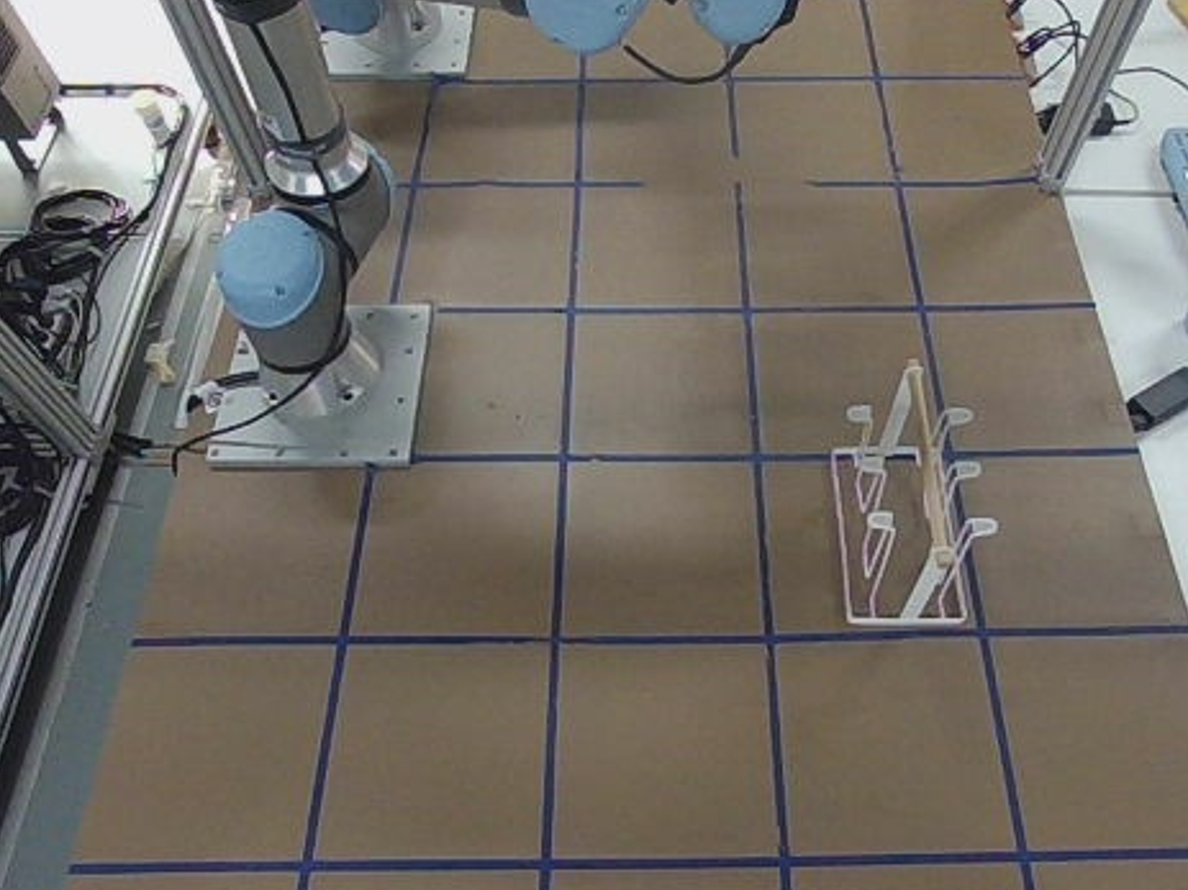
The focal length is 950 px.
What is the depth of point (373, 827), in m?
0.966
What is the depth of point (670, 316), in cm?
129.9
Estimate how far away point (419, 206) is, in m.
1.400
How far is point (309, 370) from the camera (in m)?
1.116
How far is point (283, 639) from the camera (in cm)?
106.4
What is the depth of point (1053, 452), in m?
1.181
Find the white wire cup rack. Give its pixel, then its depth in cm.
(901, 547), 111.6 cm
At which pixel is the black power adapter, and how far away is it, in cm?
(1153, 403), 128.5 cm
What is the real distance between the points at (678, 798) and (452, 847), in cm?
23.3
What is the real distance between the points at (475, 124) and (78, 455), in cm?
113.1
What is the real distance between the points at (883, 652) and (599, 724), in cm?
32.5
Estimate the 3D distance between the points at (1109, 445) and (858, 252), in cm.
43.2
